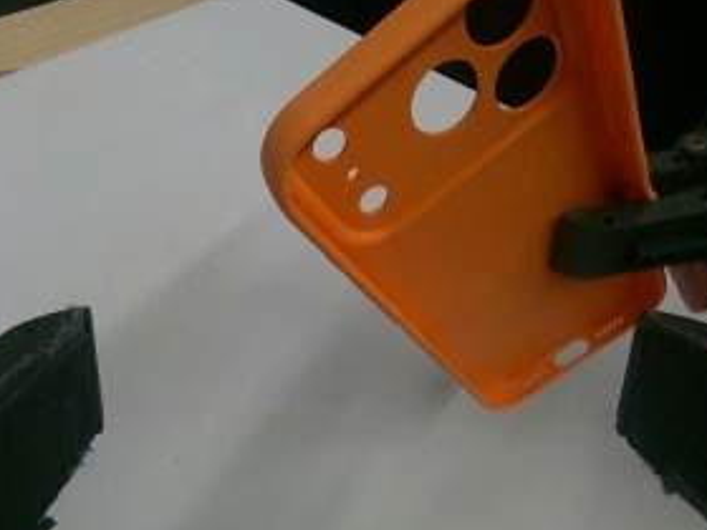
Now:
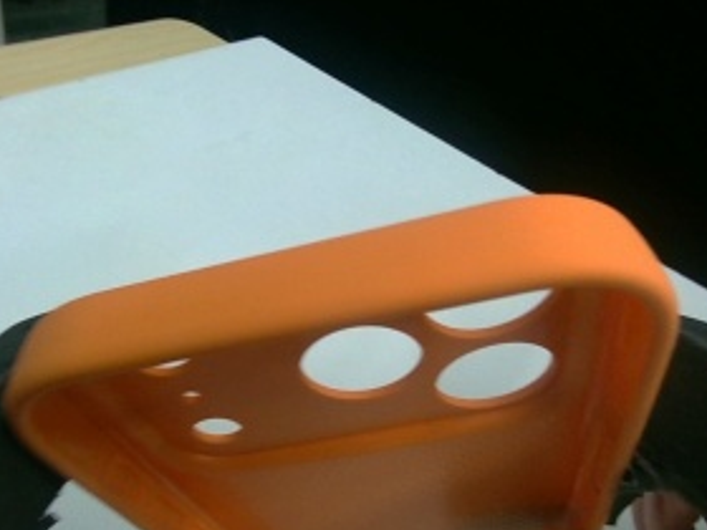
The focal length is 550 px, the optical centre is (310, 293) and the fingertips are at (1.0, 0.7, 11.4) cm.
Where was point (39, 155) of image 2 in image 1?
[66, 122]
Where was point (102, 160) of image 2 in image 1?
[125, 122]
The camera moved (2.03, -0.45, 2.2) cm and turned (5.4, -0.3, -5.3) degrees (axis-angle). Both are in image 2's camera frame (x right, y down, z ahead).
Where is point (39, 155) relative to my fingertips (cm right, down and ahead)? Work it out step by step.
Match in image 1: (66, 122)
Lens distortion: small
With the camera's turn undone = (66, 122) rotated by (-5.4, 0.3, 5.3) degrees = (90, 157)
Shift in x = 90 - 39 = 51 px
Pixels from centre = 90 - 310 = -220 px
Depth = (focal length × move right - pixels from centre × move ahead) / shift = (550 × 2.03 - (-220) × 2.2) / 51 = (1116.5 - (-484)) / 51 = 1600.5 / 51 = 31.4 cm
Right of the camera = (x - centre x) × depth / focal length = (39 - 310) × 31.4 / 550 = -15.5 cm
Down from the camera = (y - centre y) × depth / focal length = (155 - 293) × 31.4 / 550 = -7.9 cm
From the fingertips = (right, down, depth) - fingertips = (-15.5, -7.9, 31.4) - (1.0, 0.7, 11.4) = (-16.5, -8.6, 20.0) cm
Between the fingers? no
